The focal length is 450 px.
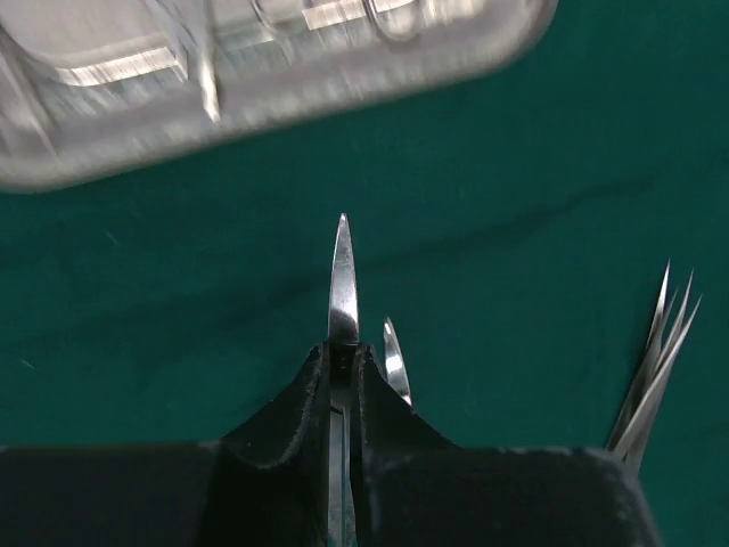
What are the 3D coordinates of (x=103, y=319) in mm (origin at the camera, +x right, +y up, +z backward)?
(-120, -19, -196)

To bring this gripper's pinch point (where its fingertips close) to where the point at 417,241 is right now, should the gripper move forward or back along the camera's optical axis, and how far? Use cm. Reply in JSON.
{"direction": "forward", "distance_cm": 5.4}

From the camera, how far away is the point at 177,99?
0.175 meters

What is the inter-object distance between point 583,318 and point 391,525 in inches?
8.76

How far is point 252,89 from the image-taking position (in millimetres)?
177

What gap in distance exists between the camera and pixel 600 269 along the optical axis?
21.8 centimetres

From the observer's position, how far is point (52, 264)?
18.7 centimetres

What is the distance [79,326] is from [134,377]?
0.033 meters

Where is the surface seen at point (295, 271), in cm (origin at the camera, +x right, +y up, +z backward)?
(-3.4, 0.2, -20.0)

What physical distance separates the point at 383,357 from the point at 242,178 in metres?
0.105

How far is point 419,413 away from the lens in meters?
0.230

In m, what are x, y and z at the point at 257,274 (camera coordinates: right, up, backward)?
(-0.051, 0.001, -0.198)

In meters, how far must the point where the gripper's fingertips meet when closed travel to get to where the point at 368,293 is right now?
0.062

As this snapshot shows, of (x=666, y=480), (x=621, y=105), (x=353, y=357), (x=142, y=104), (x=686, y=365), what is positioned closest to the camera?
(x=353, y=357)

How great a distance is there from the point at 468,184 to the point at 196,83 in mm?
120

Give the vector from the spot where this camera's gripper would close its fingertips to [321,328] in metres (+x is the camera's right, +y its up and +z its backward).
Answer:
(-0.015, 0.000, -0.061)

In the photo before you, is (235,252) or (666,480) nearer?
(235,252)

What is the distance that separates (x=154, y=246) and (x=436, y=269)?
12.6 cm

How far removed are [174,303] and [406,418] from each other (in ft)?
0.486

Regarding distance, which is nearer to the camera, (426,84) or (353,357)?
(353,357)

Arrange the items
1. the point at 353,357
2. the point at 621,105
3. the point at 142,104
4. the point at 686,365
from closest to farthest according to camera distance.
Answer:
the point at 353,357 → the point at 142,104 → the point at 621,105 → the point at 686,365

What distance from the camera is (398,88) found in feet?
0.601

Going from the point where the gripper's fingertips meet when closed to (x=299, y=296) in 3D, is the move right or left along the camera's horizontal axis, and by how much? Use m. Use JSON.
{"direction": "left", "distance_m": 0.025}

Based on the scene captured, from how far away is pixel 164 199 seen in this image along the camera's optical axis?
0.185 metres

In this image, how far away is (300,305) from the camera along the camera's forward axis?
20.5cm

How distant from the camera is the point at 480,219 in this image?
0.203 metres

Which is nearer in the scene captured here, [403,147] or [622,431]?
[403,147]
